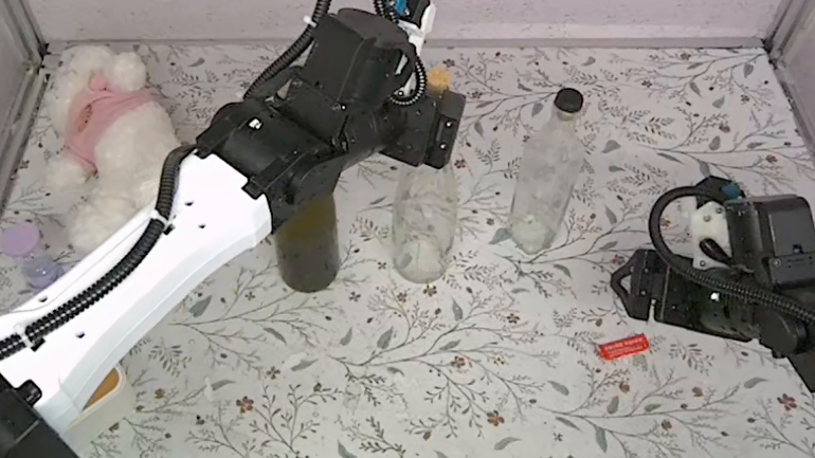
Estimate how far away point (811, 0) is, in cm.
118.5
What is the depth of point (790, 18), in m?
1.222
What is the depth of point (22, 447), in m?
0.407
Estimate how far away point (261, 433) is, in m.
0.864
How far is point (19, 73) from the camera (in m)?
1.261
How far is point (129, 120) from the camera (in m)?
1.024
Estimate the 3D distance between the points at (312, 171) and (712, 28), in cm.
96.3
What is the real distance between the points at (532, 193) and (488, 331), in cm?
17.5
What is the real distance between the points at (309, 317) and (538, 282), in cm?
28.5
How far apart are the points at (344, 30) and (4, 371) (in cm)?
29.5
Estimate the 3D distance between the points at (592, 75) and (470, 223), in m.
0.339
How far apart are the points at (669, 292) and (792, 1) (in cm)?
69.5
